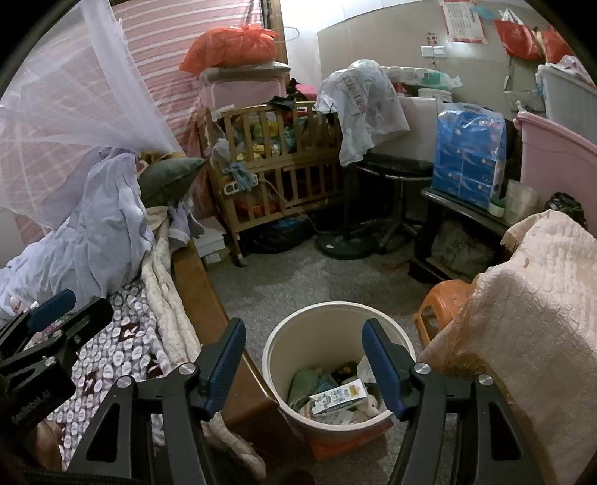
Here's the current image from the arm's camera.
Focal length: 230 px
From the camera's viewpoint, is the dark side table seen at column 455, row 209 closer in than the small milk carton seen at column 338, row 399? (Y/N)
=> N
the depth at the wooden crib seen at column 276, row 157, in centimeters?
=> Around 108.1 centimeters.
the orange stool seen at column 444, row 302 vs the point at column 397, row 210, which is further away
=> The point at column 397, row 210 sits farther back.
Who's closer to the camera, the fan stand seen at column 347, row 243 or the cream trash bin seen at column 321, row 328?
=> The nearer one is the cream trash bin.
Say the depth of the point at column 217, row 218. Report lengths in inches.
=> I'd estimate 57.0 inches.
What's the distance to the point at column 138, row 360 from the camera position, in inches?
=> About 11.2 inches.
